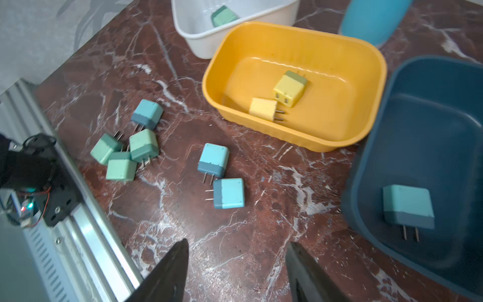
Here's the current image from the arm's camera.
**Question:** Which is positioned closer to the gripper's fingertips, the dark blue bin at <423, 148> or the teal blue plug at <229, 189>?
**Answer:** The teal blue plug.

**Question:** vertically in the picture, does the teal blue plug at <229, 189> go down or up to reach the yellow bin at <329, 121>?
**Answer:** Up.

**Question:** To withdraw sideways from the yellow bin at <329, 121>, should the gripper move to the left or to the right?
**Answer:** Left.

